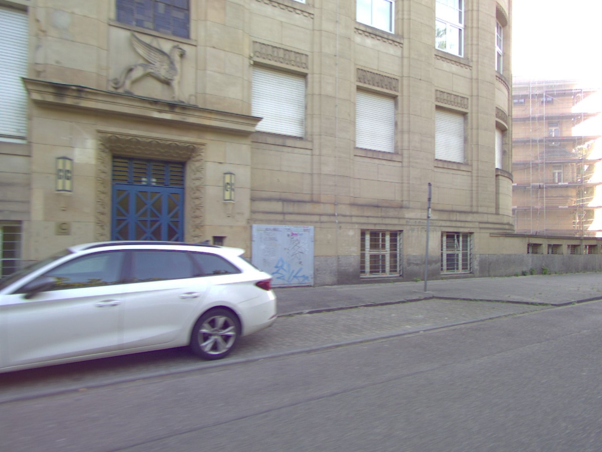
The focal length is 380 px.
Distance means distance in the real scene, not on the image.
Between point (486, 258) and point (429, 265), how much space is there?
299cm

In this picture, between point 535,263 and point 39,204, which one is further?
point 535,263

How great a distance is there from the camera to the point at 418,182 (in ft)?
41.6

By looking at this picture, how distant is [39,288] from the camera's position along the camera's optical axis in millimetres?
3817

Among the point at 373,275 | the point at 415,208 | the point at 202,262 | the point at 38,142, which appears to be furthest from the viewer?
the point at 415,208

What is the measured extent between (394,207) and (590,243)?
39.6 ft

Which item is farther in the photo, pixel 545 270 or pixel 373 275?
pixel 545 270

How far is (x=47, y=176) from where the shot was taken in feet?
24.1

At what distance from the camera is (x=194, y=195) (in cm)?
901

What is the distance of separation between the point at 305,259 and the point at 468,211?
22.9ft

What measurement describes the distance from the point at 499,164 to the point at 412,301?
1007 centimetres

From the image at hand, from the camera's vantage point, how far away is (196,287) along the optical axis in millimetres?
4675

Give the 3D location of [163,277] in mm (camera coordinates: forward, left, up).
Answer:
(4509, 1646, -590)

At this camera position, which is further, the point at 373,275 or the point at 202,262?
the point at 373,275

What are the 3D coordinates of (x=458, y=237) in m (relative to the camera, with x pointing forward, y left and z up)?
(13.80, -5.58, -0.38)

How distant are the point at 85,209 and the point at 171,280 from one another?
14.2 ft

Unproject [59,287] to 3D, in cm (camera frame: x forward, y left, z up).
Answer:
(390, 253, -62)

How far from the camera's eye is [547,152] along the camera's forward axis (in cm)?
3531

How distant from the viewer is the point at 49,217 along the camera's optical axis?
7.37 meters

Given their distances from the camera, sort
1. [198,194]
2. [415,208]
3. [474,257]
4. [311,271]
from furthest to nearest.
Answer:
[474,257], [415,208], [311,271], [198,194]

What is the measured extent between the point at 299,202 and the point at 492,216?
8.34m

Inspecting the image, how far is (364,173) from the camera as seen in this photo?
11756 mm

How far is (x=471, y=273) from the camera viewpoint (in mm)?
13845
